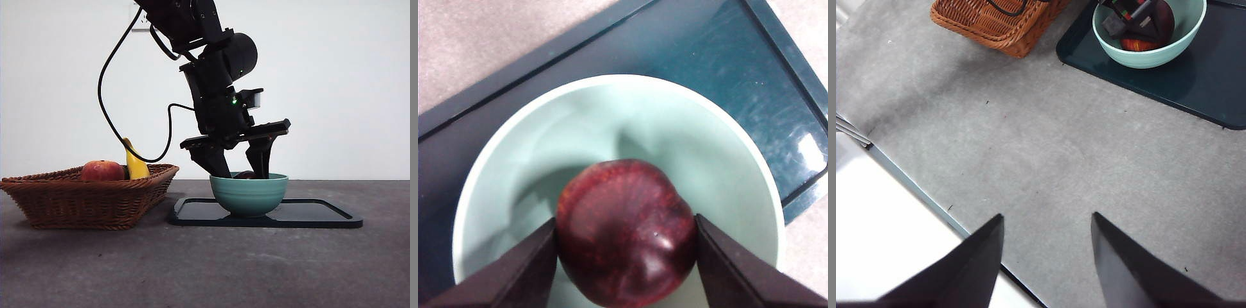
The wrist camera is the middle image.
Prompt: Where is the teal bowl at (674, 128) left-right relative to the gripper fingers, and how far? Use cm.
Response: 2.1 centimeters to the right

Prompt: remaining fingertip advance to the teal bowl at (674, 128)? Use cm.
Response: roughly 2.5 centimeters

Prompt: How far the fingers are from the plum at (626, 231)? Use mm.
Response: roughly 27 millimeters

